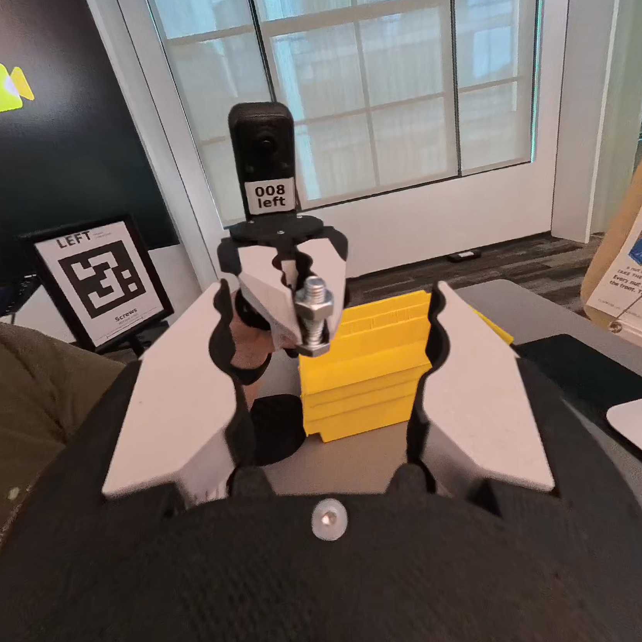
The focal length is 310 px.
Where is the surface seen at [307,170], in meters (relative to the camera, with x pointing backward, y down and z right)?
(-2.703, -1.354, -0.101)

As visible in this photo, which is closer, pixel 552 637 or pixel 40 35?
pixel 552 637

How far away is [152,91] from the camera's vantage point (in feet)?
7.530

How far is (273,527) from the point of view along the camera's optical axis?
0.052m

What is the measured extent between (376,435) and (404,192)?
9.168 ft

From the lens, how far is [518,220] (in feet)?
9.755

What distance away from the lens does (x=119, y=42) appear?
6.497ft

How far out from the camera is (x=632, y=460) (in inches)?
13.07

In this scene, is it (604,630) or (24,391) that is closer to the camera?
(604,630)

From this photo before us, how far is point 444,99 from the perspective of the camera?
254.0 cm

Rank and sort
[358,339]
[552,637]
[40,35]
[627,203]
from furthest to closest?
[40,35], [358,339], [627,203], [552,637]

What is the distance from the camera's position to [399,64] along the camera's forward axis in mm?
2411

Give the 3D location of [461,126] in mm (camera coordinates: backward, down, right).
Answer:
(-2637, -1762, 1278)

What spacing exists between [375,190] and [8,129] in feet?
7.916

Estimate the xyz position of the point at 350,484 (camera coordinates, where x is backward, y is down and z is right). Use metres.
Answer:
(-0.391, 0.196, 0.039)

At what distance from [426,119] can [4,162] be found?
2807 millimetres

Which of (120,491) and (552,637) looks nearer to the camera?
(552,637)

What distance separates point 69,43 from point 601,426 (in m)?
1.755

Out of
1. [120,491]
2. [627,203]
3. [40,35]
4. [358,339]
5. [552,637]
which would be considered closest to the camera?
[552,637]

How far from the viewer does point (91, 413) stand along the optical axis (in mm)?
76

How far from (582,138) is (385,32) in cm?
186.2

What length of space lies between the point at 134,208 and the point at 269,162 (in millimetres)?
1332

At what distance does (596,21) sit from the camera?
209.2 cm
